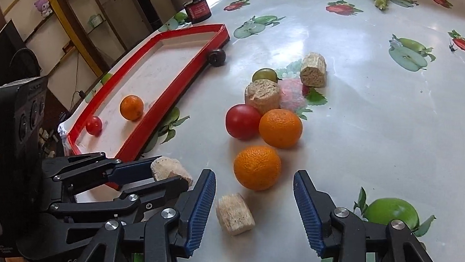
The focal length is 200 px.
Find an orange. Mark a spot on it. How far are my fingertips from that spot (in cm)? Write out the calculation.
Where the fingertips would meet: pixel (255, 178), depth ≈ 12.9 cm
Orange: pixel (258, 165), depth ≈ 13.8 cm
Ahead = object depth - fingertip depth = 13.8 - 12.9 = 0.9 cm
Right of the fingertips ≈ 0.2 cm
Down from the fingertips ≈ -0.7 cm
Distance = √(ahead² + right² + down²) = √(0.9² + 0.2² + (-0.7)²) = 1.2 cm
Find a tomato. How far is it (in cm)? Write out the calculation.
Position in the image: (241, 120)
Edges: (239, 139), (245, 104)
Size in the image = √((245 - 239)² + (139 - 104)²) = 36 px
Actual size ≈ 3.2 cm
Depth = focal length × actual size / size in the image = 200 × 3.2 / 36 = 17.8 cm
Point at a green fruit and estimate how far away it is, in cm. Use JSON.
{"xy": [383, 211], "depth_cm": 11.7}
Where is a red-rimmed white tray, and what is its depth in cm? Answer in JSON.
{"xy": [162, 69], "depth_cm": 32.7}
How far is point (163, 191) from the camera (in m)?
0.13
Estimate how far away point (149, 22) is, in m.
1.66
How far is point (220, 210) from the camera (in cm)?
13.2
